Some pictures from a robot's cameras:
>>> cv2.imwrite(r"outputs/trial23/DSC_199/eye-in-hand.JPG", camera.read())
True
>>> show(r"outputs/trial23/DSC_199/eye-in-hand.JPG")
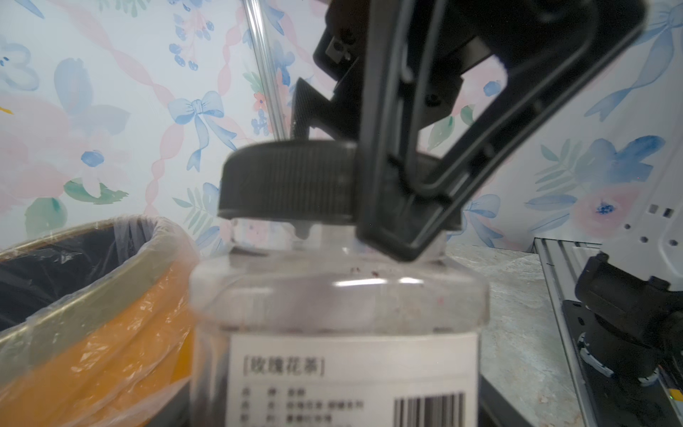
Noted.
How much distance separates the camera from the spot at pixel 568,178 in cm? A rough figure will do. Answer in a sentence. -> It's about 50 cm away.
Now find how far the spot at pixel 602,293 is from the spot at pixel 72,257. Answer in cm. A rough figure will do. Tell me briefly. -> About 65 cm, straight-line.
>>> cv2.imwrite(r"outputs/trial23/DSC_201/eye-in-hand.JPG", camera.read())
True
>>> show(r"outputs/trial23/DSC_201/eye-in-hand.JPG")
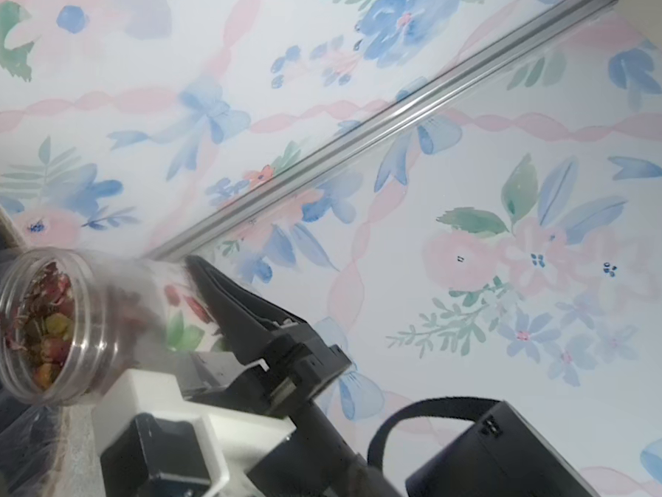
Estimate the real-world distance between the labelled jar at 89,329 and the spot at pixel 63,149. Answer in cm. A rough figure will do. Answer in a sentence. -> That's roughly 43 cm.
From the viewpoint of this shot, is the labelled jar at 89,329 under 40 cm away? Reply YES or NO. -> YES.
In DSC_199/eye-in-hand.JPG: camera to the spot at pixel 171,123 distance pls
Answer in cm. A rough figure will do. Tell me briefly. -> Around 55 cm.
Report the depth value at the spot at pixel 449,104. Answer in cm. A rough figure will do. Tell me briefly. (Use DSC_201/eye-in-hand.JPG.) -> Approximately 87 cm.
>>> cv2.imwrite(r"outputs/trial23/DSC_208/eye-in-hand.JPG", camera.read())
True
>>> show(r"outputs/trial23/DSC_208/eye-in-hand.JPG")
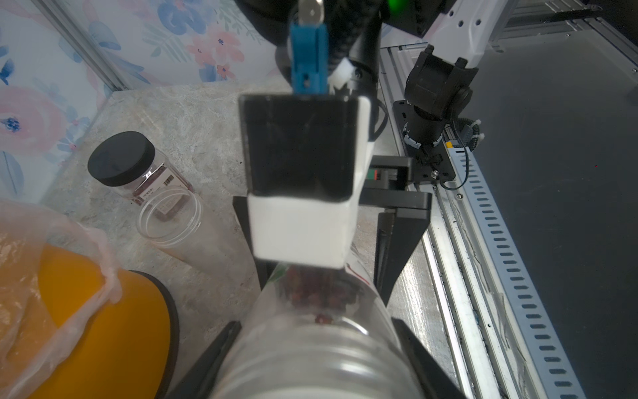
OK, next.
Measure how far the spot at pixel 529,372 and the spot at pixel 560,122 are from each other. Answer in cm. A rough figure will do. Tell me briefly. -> ~43 cm
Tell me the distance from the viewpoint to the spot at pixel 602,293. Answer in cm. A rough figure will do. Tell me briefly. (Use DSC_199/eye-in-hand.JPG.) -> 28 cm.
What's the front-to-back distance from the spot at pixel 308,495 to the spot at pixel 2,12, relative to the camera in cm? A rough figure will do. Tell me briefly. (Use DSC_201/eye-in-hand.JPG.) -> Just about 12 cm.
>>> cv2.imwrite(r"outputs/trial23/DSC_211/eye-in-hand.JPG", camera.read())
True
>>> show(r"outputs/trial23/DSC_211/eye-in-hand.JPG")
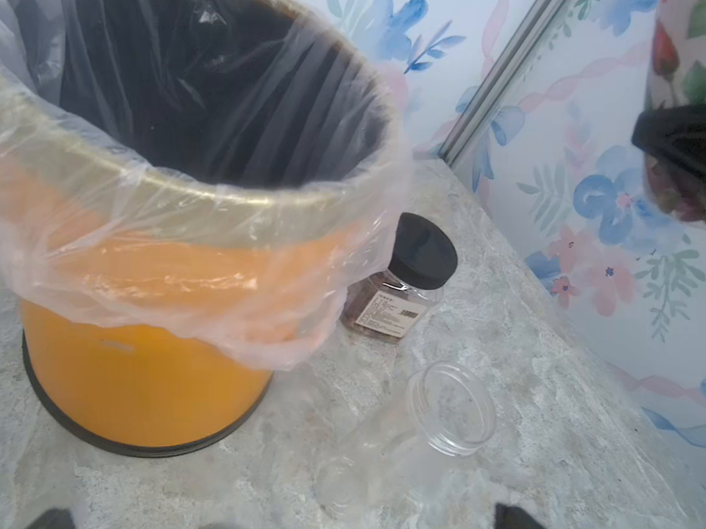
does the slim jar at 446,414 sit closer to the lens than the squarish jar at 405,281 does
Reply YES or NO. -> YES.
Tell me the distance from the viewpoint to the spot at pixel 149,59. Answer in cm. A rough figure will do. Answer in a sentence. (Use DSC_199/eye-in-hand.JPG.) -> That's 51 cm.
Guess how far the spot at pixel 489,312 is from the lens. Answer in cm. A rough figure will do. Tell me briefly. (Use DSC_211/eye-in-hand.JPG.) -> 63 cm or so.
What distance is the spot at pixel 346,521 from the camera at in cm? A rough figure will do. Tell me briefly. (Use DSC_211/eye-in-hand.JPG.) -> About 37 cm.
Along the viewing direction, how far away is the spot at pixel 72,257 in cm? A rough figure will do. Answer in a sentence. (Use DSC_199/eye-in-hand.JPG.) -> The depth is 30 cm.
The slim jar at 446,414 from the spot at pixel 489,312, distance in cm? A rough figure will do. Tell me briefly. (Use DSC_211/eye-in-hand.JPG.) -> Somewhere around 38 cm.
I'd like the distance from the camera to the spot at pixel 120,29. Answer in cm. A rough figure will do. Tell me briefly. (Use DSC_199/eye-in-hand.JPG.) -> 46 cm from the camera.
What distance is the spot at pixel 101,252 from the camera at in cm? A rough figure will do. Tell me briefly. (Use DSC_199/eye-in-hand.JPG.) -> Close to 32 cm.
